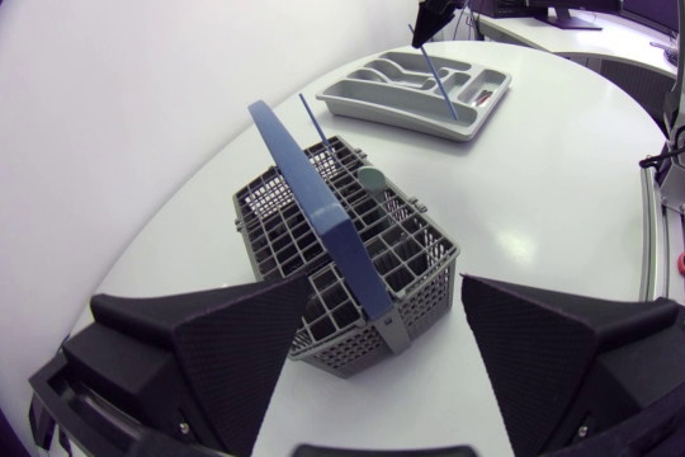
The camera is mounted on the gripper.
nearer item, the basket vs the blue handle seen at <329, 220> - the blue handle
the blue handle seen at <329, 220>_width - 0.6 in
